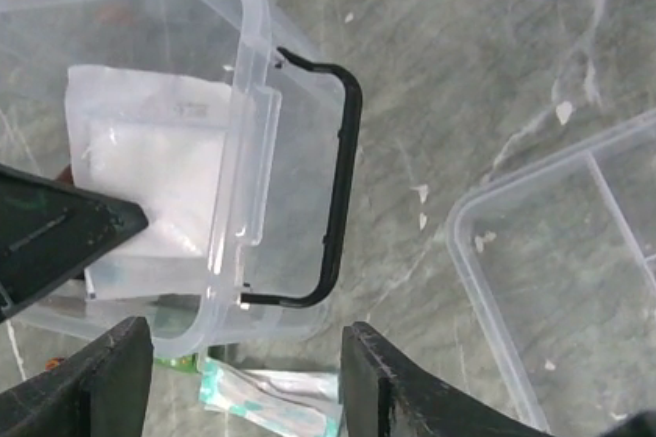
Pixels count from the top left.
What distance along the pointing axis separates the jaws from the teal-edged packet at (274, 403)?
=> Approximately 3.0 inches.
Looking at this frame, how far are the fingertips from the black handle at (339, 186)?
=> Estimated at 5.2 inches.
Lateral shift needed to align the end effector with the teal-edged packet at (274, 403)?
=> Close to 0.2 inches right.
